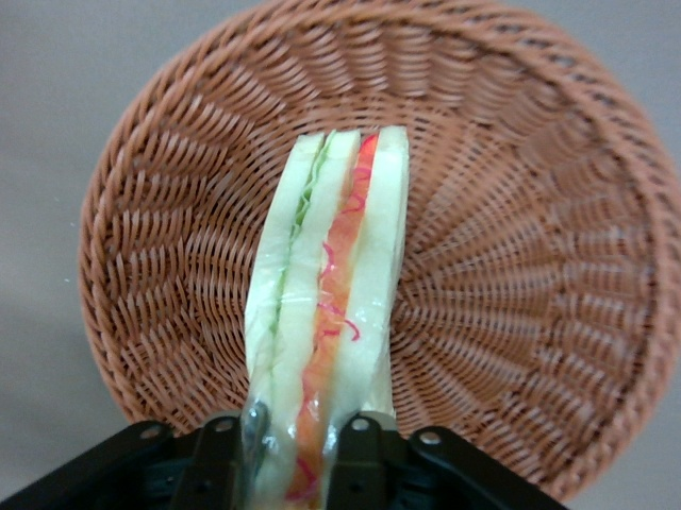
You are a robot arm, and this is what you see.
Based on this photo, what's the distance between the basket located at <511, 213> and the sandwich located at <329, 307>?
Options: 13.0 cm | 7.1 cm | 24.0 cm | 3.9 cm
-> 13.0 cm
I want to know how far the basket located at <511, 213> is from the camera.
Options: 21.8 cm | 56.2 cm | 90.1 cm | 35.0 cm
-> 21.8 cm
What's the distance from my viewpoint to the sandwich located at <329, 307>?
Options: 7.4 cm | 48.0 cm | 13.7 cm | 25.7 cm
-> 13.7 cm
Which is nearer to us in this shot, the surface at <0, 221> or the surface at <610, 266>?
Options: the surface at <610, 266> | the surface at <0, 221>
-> the surface at <610, 266>
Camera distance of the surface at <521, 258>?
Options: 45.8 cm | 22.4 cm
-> 22.4 cm
